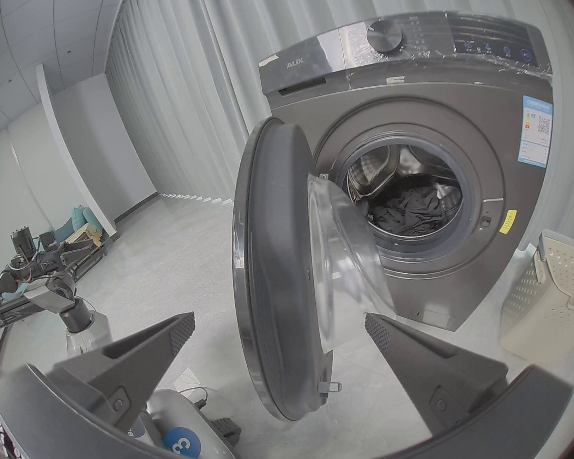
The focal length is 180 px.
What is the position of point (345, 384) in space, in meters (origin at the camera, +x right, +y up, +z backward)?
(0.192, -0.497, -0.471)

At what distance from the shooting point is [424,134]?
0.261 meters

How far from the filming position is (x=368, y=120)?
12.07 inches

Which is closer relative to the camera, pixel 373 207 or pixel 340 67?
pixel 340 67

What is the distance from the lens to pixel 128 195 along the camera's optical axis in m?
2.838

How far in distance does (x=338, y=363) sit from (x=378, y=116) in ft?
2.327

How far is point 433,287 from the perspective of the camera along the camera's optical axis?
1.405ft

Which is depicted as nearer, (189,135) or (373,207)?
(373,207)

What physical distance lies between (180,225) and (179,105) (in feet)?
3.947

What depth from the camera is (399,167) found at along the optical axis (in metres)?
0.561

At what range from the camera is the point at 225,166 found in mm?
1512

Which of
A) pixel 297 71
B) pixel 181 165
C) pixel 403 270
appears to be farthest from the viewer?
pixel 181 165

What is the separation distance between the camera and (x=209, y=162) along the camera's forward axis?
5.249ft

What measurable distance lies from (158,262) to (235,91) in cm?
140.9

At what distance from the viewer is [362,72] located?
24.5 centimetres

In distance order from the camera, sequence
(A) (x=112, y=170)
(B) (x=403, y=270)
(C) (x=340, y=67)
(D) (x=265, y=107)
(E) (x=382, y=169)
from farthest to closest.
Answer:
(A) (x=112, y=170), (D) (x=265, y=107), (E) (x=382, y=169), (B) (x=403, y=270), (C) (x=340, y=67)

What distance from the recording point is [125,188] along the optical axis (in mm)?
2758

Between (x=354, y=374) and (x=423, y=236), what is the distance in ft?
1.570

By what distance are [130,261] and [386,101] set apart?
214.4 centimetres

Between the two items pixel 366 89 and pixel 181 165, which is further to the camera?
pixel 181 165

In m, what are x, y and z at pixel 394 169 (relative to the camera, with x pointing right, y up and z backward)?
(0.381, 0.208, -0.576)

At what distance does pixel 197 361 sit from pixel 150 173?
3633 mm

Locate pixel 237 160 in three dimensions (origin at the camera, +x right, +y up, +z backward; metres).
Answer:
(-0.397, 0.560, -1.396)
